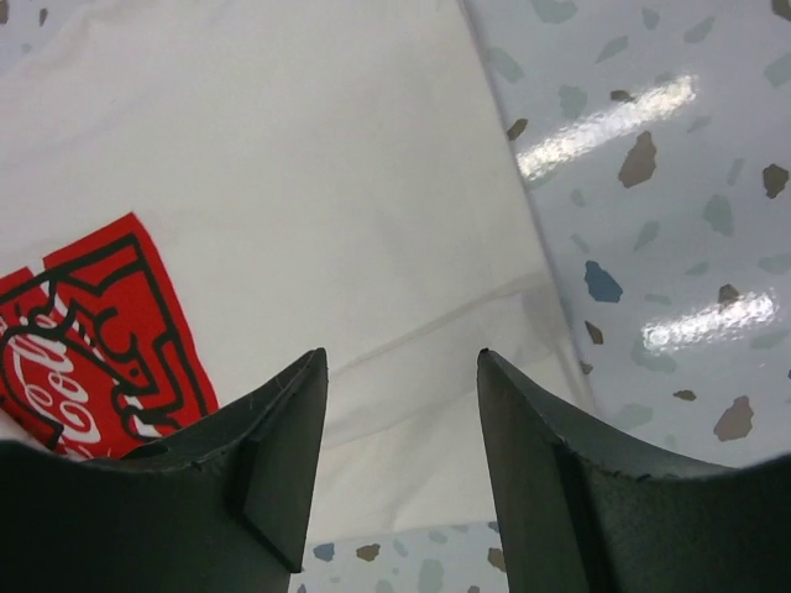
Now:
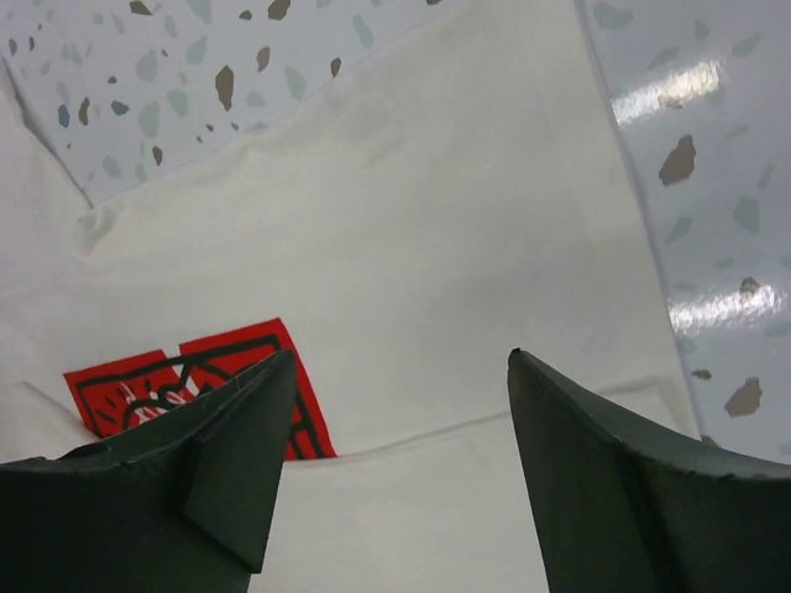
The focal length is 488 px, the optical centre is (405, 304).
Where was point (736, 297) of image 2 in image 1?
[713, 307]
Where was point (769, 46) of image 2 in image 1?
[723, 30]
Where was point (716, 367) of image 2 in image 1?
[698, 386]
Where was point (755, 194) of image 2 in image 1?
[724, 192]
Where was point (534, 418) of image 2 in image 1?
on the gripper
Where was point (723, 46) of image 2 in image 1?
[675, 33]
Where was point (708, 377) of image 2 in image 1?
[691, 398]
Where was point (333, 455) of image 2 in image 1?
hidden
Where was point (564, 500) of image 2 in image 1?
on the gripper
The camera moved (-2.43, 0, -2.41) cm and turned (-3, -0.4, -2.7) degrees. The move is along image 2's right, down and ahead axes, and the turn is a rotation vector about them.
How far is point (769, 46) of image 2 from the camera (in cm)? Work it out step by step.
In image 1: (723, 30)
Lens distortion: small
Without the rotation = (723, 30) rotated by (3, 0.4, 2.7) degrees = (751, 10)
Shift in y = 10 − 46 = -36 px
Pixels from centre = 10 − 304 = -294 px
Depth = (focal length × move down − pixels from centre × move ahead) / shift = (488 × 0 − (-294) × (-2.41)) / (-36) = (0 − 708.54) / (-36) = -708.54 / (-36) = 19.7 cm
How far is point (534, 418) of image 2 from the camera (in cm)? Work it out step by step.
In image 1: it moves with the camera, so can't triangulate
Estimated depth ≈ 11.8 cm
